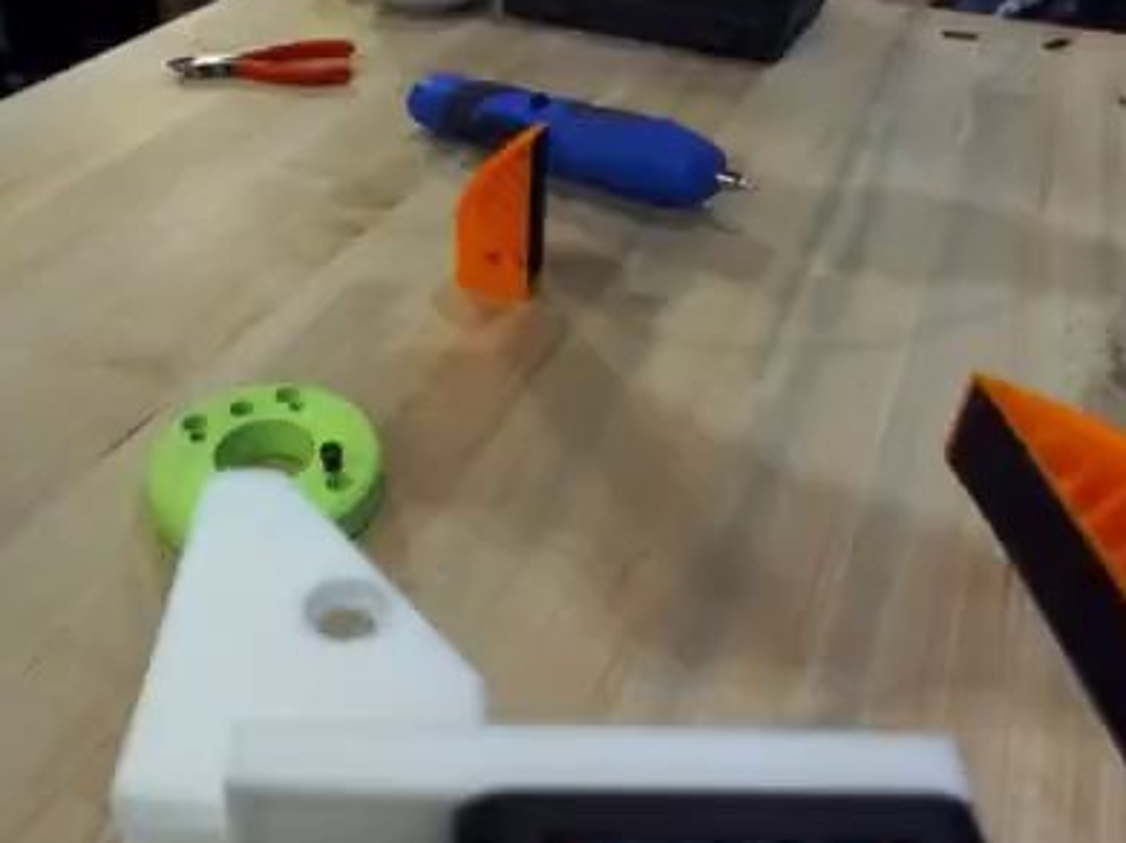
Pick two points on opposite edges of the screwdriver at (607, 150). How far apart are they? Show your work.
Actual span ≈ 21.6 cm
Opposite edges: (406, 106), (743, 181)
Span in the image = sqrt((743 - 406)^2 + (181 - 106)^2) = 345 px
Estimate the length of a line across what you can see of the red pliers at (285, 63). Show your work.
Actual span ≈ 12.9 cm
Opposite edges: (171, 63), (349, 63)
Span in the image = 349 - 171 = 178 px
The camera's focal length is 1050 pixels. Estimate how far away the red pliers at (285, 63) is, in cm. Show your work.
Distance = focal length * actual span / span in the image = 1050 * 12.9 / 178 = 76.1 cm
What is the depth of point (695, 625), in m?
0.36
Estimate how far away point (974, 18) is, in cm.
85.4
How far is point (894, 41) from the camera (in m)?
0.81
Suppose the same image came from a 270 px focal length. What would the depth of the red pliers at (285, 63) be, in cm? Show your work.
Distance = focal length * actual span / span in the image = 270 * 12.9 / 178 = 19.6 cm
